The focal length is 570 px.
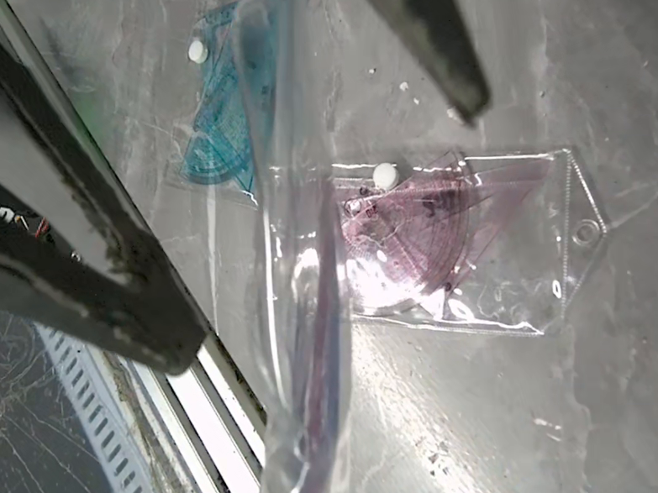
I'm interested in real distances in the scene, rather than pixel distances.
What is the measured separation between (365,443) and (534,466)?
0.085 meters

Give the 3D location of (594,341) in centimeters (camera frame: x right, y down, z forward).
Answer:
(11.7, 4.1, 26.3)

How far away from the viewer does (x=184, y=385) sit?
1.200ft

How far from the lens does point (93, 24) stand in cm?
44.8

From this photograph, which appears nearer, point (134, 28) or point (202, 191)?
point (202, 191)

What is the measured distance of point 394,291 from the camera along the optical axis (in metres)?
0.308

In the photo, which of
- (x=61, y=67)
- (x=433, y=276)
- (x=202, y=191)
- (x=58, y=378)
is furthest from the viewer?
(x=61, y=67)

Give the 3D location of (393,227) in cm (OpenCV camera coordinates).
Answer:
(3.4, -0.8, 31.3)

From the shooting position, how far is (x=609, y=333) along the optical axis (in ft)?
0.857

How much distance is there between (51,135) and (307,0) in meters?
0.269

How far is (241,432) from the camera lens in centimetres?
34.3

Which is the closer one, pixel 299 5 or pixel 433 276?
pixel 433 276

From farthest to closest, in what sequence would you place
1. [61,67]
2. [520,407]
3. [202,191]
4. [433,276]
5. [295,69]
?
1. [61,67]
2. [202,191]
3. [295,69]
4. [433,276]
5. [520,407]

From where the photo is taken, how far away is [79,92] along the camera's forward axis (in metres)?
0.446

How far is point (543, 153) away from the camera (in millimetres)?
284

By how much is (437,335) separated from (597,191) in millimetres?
95

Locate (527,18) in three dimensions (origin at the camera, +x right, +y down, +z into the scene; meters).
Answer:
(0.094, -0.101, 0.295)

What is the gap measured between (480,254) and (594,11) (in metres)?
0.113

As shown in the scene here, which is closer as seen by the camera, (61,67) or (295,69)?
(295,69)

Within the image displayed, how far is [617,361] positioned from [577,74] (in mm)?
124

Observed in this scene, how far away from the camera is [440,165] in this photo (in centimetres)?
30.5

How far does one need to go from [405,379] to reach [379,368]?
1.5 cm

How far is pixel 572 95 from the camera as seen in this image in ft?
0.922
